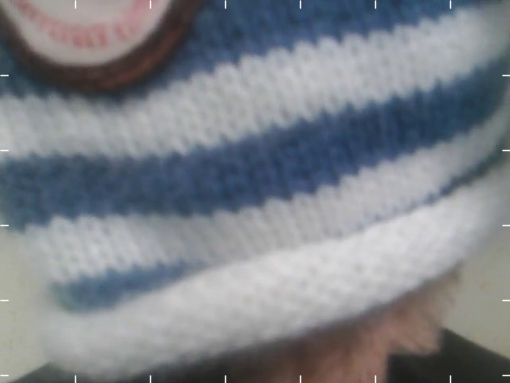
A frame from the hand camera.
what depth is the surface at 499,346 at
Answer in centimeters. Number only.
16.9

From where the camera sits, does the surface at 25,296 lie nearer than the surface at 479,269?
no

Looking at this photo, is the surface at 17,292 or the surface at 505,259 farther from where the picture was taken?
surface at 17,292

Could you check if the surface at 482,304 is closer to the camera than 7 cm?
no

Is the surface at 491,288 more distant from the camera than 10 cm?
yes

